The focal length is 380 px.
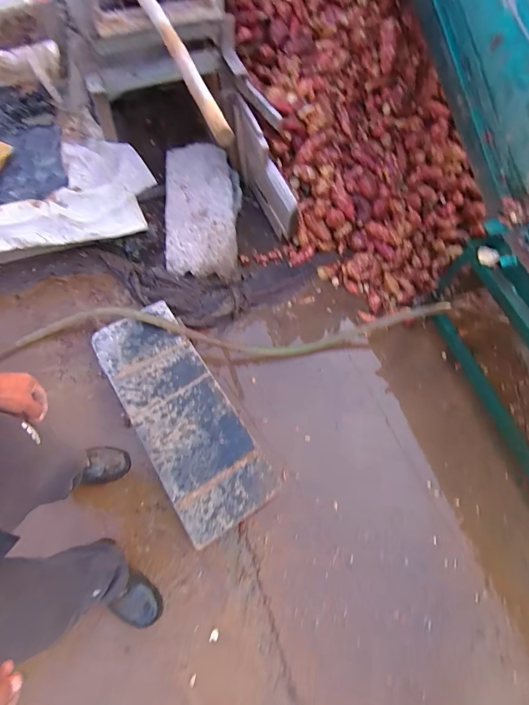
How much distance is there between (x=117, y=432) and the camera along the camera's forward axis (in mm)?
1385

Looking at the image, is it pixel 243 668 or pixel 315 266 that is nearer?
pixel 243 668

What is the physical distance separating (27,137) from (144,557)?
222.3cm

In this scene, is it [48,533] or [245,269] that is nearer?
[48,533]

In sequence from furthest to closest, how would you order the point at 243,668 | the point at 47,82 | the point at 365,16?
1. the point at 47,82
2. the point at 365,16
3. the point at 243,668

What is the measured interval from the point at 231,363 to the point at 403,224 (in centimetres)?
99.5

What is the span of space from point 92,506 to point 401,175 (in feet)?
6.283

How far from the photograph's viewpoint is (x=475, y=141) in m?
1.265

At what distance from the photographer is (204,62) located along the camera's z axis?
1.514m

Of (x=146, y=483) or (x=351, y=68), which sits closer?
(x=146, y=483)

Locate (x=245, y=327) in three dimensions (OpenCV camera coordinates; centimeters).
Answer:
(-8.2, -10.6, 160.8)

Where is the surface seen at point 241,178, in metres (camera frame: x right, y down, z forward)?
(-0.112, -0.848, 1.843)

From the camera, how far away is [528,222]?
1.078m

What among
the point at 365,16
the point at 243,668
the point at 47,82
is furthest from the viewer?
the point at 47,82

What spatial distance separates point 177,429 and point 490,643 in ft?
3.731

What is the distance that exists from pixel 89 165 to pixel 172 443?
4.128 ft

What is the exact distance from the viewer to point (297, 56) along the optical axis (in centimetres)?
161.6

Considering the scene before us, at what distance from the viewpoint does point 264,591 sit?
1158mm

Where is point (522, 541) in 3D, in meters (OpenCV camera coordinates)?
(0.866, 0.634, 1.270)

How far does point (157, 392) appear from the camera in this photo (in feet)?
4.430

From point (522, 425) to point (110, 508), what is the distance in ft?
5.091

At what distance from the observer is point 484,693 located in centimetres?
102.6

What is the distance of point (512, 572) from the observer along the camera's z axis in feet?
3.986
